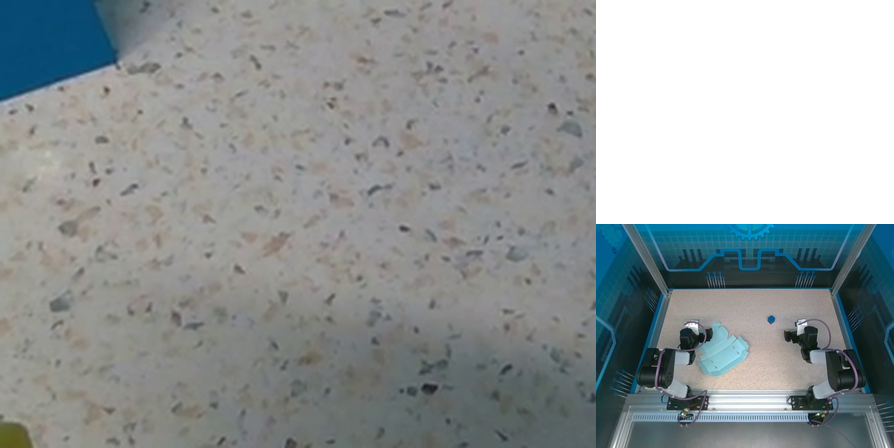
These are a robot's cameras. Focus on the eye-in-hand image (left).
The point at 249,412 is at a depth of 0.172 m.
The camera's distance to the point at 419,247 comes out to 0.186 m.
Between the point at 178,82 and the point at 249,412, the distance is 0.083 m.
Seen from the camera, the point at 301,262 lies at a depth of 0.187 m.
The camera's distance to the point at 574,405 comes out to 0.164 m.
